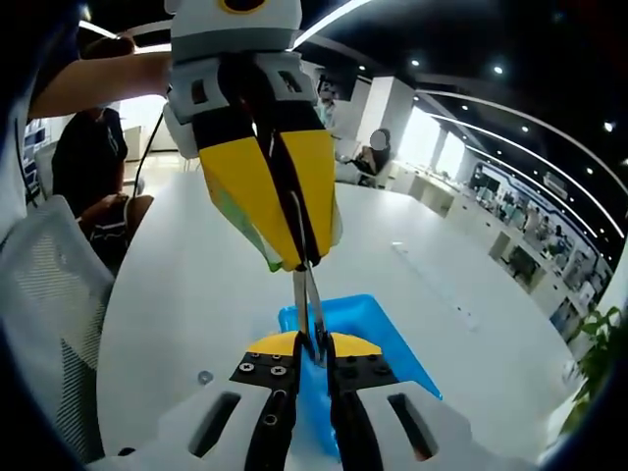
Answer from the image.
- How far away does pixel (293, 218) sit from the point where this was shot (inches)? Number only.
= 3.0
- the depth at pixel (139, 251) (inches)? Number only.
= 10.1
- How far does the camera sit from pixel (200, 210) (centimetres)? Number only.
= 41.4
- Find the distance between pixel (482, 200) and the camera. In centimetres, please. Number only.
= 378.7
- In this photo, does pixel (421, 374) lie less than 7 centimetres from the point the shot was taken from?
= nope
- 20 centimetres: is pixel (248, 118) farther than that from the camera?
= nope
